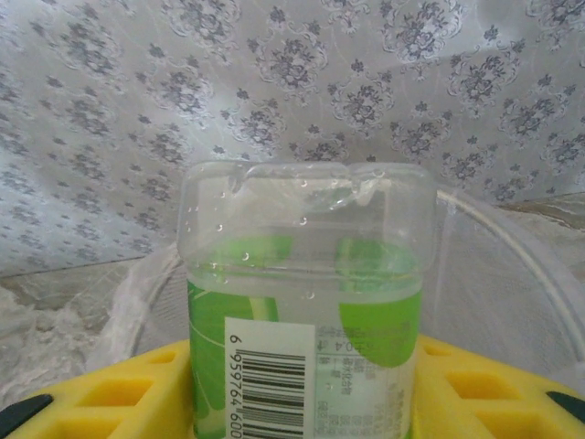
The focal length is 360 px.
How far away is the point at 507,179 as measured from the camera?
0.466 metres

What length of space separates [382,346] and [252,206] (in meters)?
0.036

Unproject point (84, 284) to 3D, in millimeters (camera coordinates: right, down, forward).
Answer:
(-385, 120, 652)

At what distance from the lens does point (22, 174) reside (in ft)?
1.518

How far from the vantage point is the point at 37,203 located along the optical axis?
1.693ft

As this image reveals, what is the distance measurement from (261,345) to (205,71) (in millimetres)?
328

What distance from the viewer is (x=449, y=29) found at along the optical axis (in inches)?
11.99

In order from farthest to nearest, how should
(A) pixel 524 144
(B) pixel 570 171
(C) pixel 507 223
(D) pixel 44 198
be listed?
(D) pixel 44 198, (B) pixel 570 171, (A) pixel 524 144, (C) pixel 507 223

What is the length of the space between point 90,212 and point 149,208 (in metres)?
0.095

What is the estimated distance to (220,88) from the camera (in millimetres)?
355

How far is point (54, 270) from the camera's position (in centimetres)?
69.3

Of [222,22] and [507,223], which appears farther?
[222,22]

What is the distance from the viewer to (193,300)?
0.072 m

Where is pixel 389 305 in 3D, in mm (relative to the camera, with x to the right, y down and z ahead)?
(18, 16, 65)

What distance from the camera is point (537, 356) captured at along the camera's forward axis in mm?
204

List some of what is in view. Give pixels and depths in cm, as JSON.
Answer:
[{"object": "green label", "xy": [379, 326], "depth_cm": 6.5}]

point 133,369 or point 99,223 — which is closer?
point 133,369

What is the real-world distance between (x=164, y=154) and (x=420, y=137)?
0.998ft
